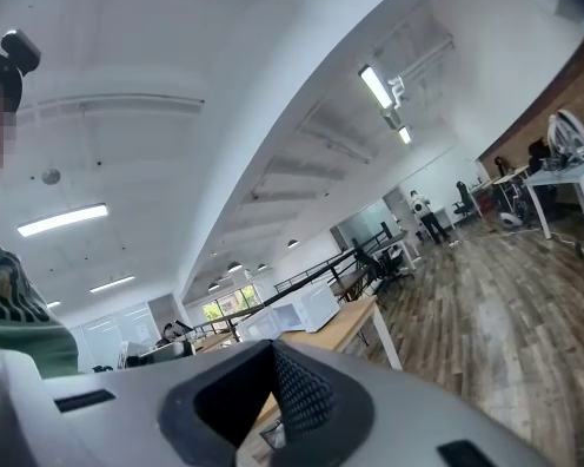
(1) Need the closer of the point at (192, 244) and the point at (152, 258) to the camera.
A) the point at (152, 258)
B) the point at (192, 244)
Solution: B
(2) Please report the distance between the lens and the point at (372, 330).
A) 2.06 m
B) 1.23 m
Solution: A
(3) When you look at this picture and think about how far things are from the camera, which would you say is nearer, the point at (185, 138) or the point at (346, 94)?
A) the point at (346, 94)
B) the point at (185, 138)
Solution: B
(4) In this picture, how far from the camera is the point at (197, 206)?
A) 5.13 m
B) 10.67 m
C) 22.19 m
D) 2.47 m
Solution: D
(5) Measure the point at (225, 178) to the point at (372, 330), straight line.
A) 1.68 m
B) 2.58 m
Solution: B
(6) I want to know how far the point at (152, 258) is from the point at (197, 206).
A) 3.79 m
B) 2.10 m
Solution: A
